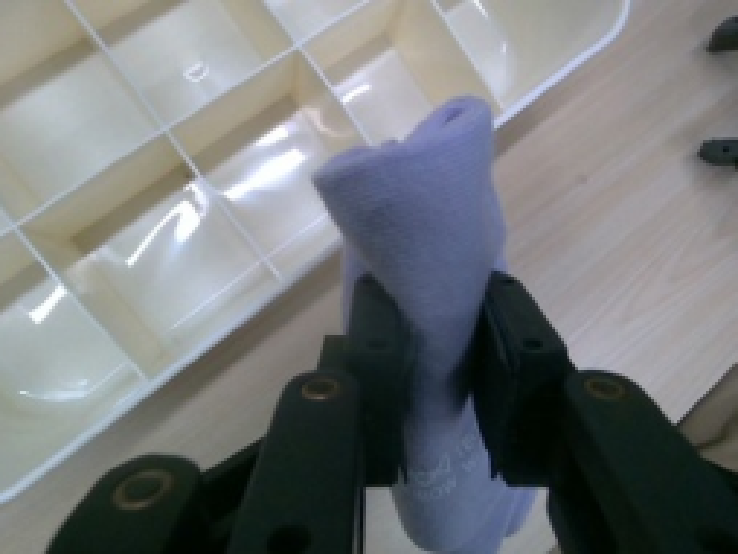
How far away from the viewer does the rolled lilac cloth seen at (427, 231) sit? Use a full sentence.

The camera's distance to the rolled lilac cloth seen at (427, 231) comes out to 8.0 centimeters.

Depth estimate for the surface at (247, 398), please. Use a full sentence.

The estimated depth of the surface at (247, 398) from the camera is 22.6 centimeters.

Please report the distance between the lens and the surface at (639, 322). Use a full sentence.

The surface at (639, 322) has a depth from the camera of 27.8 centimeters.

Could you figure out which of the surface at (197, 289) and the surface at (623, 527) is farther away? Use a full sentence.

Of the surface at (197, 289) and the surface at (623, 527), the more distant from the viewpoint is the surface at (197, 289).

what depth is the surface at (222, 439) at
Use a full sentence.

Relative to the camera, the surface at (222, 439) sits at a depth of 22.4 centimeters.

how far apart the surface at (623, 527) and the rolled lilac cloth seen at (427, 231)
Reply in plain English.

Straight-line distance, the surface at (623, 527) to the rolled lilac cloth seen at (427, 231): 4.7 centimeters.

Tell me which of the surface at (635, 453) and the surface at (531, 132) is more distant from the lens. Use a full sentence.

Of the surface at (635, 453) and the surface at (531, 132), the one farther from the camera is the surface at (531, 132).

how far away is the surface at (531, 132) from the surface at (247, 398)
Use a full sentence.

The surface at (247, 398) and the surface at (531, 132) sit about 19.6 centimeters from each other.

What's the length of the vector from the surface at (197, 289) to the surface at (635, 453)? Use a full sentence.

Measured point to point, the surface at (197, 289) and the surface at (635, 453) are 19.4 centimeters apart.

